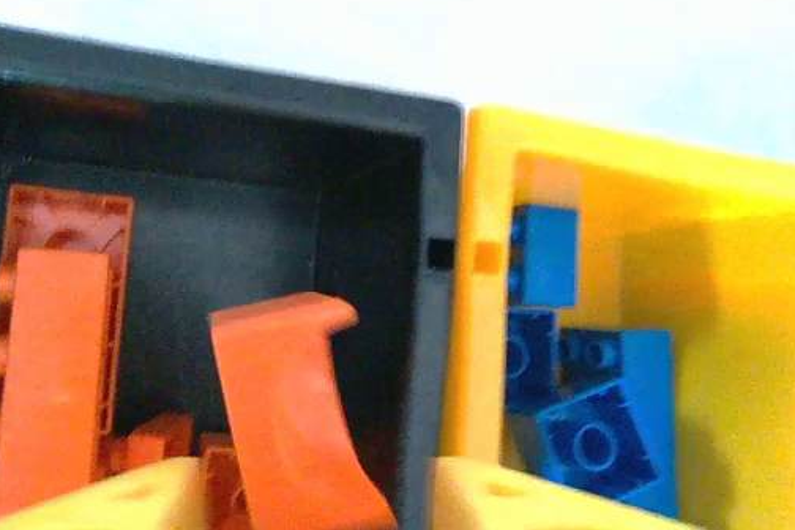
end effector centering move for the black bin at (133, 82) (metres) ... left: 0.035, up: 0.050
end effector advance needed to reach the black bin at (133, 82) (metres) ... 0.054
